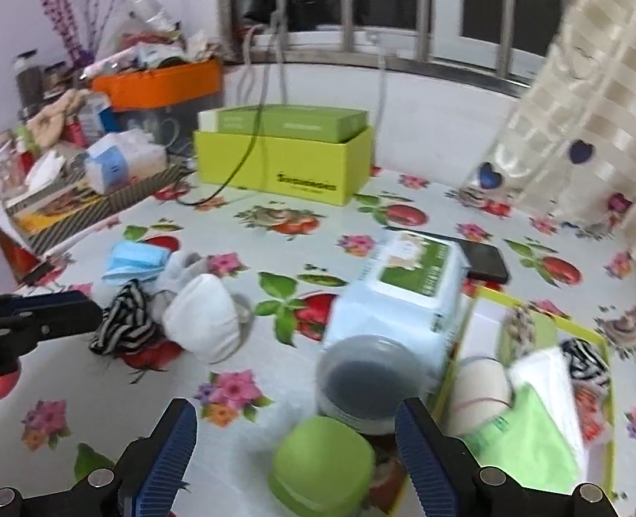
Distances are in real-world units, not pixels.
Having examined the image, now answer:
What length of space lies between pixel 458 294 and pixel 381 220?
227 mm

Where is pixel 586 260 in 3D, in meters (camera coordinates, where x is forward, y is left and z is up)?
(0.444, -0.409, 0.013)

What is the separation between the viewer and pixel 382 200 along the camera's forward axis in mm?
564

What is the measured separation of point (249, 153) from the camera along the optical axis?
0.547m

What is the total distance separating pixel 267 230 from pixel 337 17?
1.570ft

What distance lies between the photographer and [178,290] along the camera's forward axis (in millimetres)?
299

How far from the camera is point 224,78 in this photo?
0.725 m

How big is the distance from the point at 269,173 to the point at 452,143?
317 mm

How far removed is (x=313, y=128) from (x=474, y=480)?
18.99 inches

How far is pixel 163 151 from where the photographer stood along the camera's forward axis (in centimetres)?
63.5

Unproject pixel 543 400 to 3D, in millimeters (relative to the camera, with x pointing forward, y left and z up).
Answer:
(199, -156, -90)

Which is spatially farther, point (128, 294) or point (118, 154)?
point (118, 154)

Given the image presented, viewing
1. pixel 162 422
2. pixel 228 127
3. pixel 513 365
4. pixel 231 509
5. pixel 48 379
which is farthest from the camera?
pixel 228 127

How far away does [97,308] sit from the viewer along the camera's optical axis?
178 millimetres

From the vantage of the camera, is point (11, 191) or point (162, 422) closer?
point (162, 422)

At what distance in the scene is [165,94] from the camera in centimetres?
60.7

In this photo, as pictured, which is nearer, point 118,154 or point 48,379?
point 48,379

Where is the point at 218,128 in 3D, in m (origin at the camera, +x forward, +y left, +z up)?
(0.546, 0.155, 0.213)

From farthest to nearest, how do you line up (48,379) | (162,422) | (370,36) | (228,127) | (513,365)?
(370,36)
(228,127)
(48,379)
(513,365)
(162,422)

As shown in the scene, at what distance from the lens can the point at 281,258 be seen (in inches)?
16.37

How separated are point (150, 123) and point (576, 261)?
32.33 inches

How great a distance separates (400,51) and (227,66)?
14.53 inches

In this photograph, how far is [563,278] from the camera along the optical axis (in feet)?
1.369
